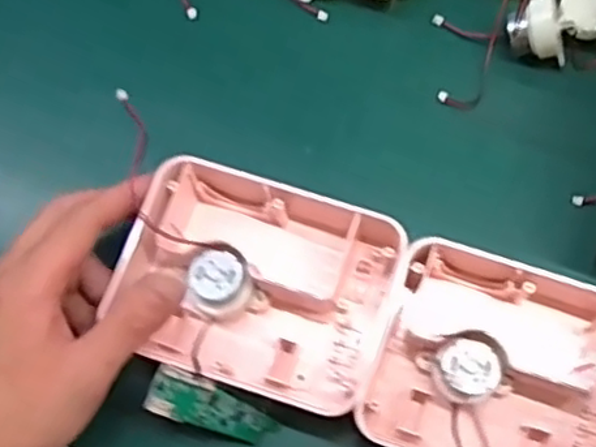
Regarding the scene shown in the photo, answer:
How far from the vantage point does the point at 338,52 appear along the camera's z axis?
45.0 cm

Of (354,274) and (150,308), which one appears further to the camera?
(354,274)

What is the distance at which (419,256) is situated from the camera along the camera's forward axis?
0.360 meters

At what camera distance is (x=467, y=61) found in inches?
17.19

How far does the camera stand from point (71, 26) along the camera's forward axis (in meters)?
0.525

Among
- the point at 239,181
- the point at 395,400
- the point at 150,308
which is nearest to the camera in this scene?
the point at 150,308

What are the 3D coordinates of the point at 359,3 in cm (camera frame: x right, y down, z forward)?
(3.6, -12.7, 45.0)

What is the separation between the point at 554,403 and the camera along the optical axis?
1.183 ft

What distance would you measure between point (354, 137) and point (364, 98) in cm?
2.3

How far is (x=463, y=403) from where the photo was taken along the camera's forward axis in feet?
1.198

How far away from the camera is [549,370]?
1.239 ft

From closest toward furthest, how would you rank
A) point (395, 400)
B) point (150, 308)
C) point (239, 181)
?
point (150, 308), point (395, 400), point (239, 181)

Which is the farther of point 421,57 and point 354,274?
point 421,57

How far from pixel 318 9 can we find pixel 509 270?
0.634 ft

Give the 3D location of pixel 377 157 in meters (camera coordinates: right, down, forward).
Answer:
(0.046, -0.038, 0.439)

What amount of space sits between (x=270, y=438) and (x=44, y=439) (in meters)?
0.105

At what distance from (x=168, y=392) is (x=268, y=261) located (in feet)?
0.286

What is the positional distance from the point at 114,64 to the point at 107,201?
18.6cm

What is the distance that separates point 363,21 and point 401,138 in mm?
72

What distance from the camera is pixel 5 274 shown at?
35.2cm

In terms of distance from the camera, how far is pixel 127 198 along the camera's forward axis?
373 mm

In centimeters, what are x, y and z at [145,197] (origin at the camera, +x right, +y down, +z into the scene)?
(-7.3, -1.2, 37.8)
